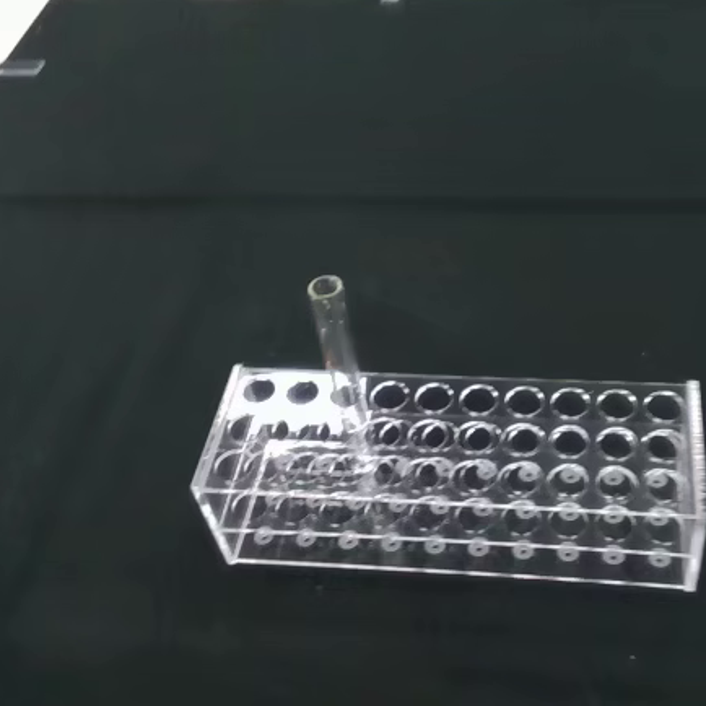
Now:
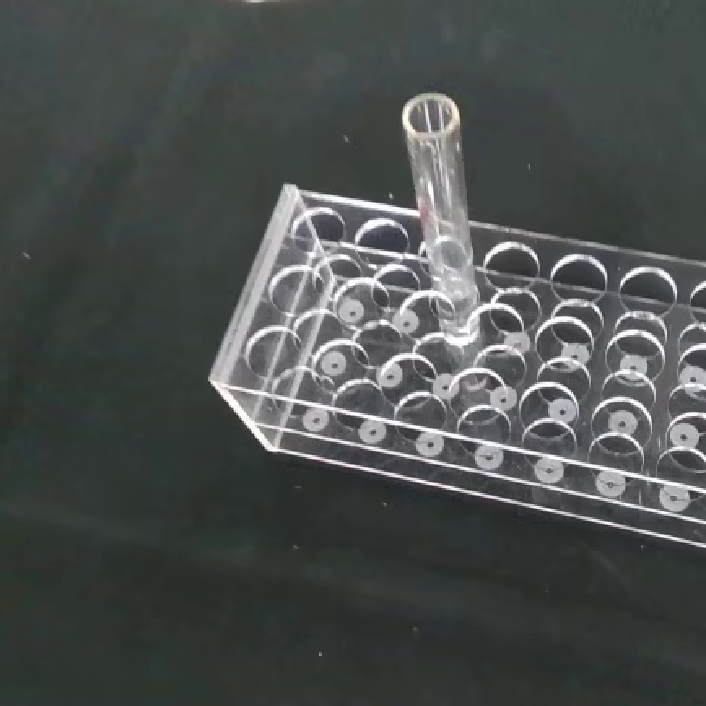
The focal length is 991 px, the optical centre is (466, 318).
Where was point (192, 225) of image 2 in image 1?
[163, 422]
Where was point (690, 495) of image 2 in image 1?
[533, 549]
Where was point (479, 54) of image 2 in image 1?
[361, 290]
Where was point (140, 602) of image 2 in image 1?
[140, 679]
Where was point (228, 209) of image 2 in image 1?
[189, 408]
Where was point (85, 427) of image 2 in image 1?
[90, 566]
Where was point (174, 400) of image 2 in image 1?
[157, 539]
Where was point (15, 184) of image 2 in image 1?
[27, 412]
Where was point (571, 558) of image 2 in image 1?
[456, 600]
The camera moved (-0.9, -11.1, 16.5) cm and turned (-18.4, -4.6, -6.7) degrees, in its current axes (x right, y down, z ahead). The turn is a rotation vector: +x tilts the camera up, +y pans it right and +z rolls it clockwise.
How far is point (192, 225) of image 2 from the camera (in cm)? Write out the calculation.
In image 1: (163, 422)
Lens distortion: small
Corrected for the turn = (163, 422) rotated by (18.4, 4.6, 6.7) degrees = (251, 70)
Disparity in y = 70 - 225 = -155 px
Pixels from centre = 70 - 318 = -248 px
Depth = (focal length · move down - pixels from centre · move ahead) / disparity = (991 · (-11.1) - (-248) · 16.5) / (-155) = (-11000.1 - (-4092)) / (-155) = -6908.1 / (-155) = 44.6 cm
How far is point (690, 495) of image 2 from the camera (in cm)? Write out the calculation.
In image 1: (533, 549)
Lens distortion: small
Corrected for the turn = (533, 549) rotated by (18.4, 4.6, 6.7) degrees = (603, 238)
Disparity in y = 238 - 495 = -257 px
Pixels from centre = 238 - 318 = -80 px
Depth = (focal length · move down - pixels from centre · move ahead) / disparity = (991 · (-11.1) - (-80) · 16.5) / (-257) = (-11000.1 - (-1320)) / (-257) = -9680.1 / (-257) = 37.7 cm
